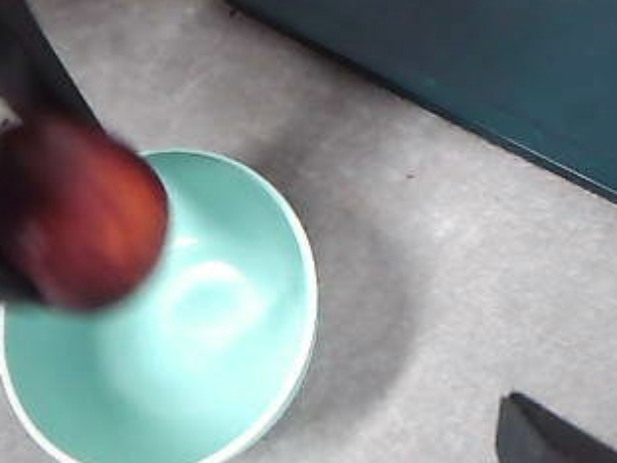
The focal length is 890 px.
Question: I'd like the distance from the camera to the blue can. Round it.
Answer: This image doesn't seem to have a blue can in it.

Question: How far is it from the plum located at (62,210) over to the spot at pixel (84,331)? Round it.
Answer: That's roughly 6 inches.

